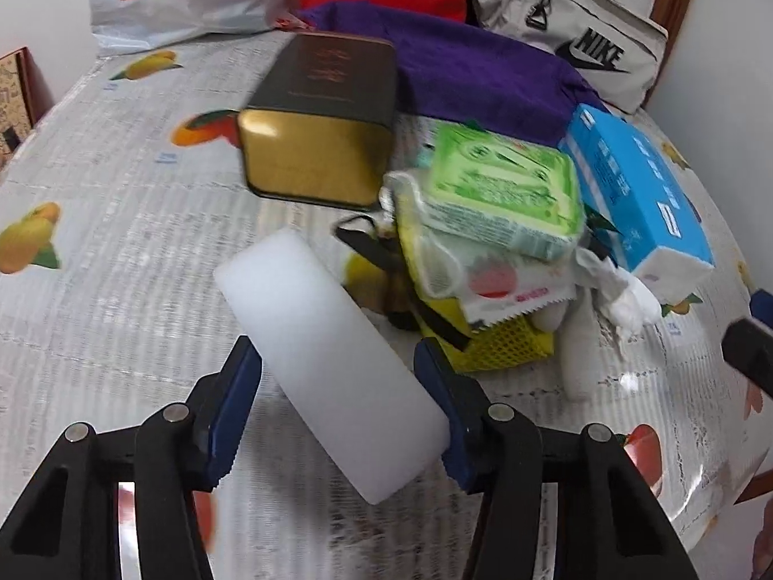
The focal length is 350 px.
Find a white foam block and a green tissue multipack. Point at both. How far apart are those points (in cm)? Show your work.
White foam block: at (376, 422), depth ≈ 7.9 cm
Green tissue multipack: at (503, 191), depth ≈ 13.3 cm
Difference in the image plane ≈ 9.0 cm
Depth difference = 13.3 − 7.9 = 5.4 cm
Total distance = √(difference in the image plane² + depth difference²) = √(9.0² + 5.4²) = 10.5 cm
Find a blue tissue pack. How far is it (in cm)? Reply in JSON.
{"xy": [627, 181], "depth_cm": 17.1}
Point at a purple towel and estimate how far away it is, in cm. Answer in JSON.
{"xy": [500, 98], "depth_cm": 24.5}
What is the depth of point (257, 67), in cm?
30.4
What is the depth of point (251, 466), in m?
0.120
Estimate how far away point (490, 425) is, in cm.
6.9
